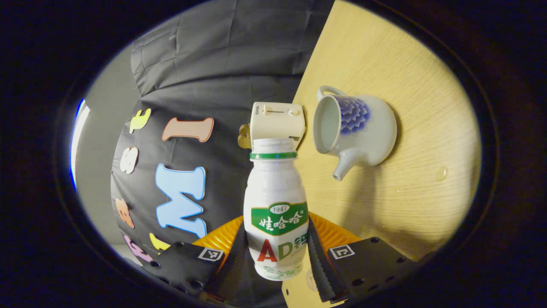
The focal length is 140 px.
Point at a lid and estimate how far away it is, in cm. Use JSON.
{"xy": [270, 148], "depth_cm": 9.8}
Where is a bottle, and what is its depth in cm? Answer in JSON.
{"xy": [274, 204], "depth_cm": 8.9}
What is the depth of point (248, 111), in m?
0.676
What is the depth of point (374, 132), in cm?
10.1
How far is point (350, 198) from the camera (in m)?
0.185
